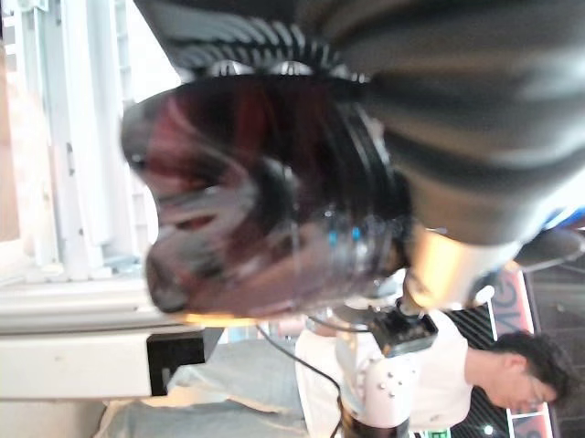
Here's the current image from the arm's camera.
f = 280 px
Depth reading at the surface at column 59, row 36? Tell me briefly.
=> About 27.6cm from the camera.
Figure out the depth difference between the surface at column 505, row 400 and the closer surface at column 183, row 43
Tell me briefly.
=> 76.1cm.
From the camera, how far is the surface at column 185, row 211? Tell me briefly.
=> 9.3cm.
